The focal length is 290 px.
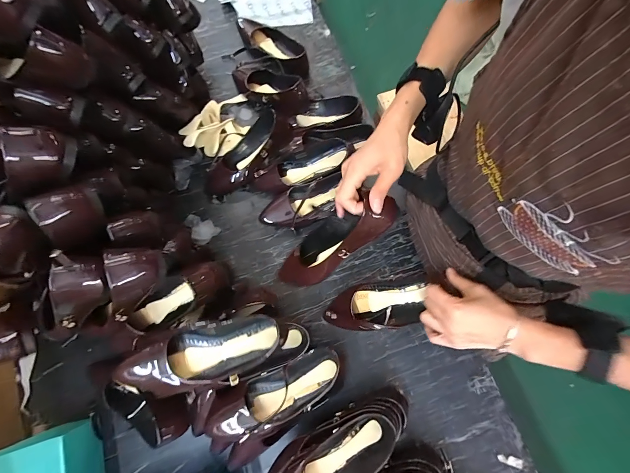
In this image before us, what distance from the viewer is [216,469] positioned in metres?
0.531

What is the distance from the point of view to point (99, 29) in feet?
1.426

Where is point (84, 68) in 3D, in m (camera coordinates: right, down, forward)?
(-0.303, -0.220, 0.382)

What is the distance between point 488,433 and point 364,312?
0.340 metres

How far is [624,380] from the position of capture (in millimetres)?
299

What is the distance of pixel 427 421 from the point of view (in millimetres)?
559

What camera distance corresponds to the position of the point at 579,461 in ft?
5.047

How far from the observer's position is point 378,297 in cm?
51.6

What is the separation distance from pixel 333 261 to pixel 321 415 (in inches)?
12.61

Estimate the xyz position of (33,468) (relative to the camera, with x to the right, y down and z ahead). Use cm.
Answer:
(-44.5, 36.8, 46.1)

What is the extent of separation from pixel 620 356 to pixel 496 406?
345 millimetres

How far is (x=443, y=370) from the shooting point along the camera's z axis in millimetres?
586

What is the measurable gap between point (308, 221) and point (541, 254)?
442mm

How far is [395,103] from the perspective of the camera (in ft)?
1.196

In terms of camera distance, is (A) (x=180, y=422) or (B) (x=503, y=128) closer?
(B) (x=503, y=128)

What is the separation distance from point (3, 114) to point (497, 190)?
0.728m

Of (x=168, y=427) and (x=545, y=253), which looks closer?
(x=545, y=253)

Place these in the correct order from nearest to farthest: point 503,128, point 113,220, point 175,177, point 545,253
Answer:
point 503,128, point 545,253, point 113,220, point 175,177

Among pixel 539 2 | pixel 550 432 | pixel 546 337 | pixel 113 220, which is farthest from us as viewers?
pixel 550 432

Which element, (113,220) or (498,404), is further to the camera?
(498,404)

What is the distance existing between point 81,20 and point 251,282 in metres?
0.497

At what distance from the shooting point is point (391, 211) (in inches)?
15.23

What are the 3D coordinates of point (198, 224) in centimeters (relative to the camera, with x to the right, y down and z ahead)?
(-26.1, -2.7, 65.1)
